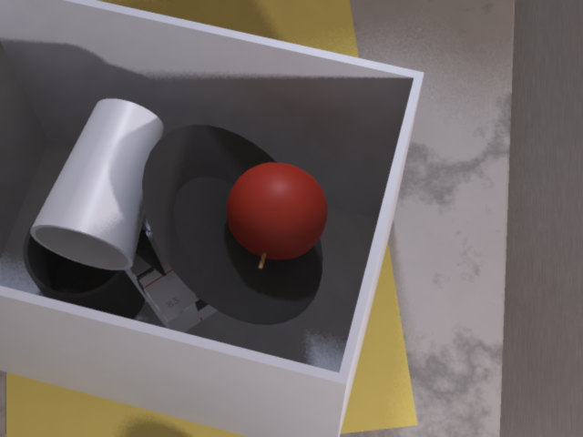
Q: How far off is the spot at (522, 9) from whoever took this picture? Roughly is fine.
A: 2009 millimetres.
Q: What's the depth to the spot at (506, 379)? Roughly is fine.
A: It's roughly 1702 millimetres from the lens.
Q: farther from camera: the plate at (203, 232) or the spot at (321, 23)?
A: The spot at (321, 23) is the farther one.
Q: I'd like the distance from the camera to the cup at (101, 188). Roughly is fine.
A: Somewhere near 607 millimetres.
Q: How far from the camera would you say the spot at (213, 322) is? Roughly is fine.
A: Somewhere near 768 millimetres.
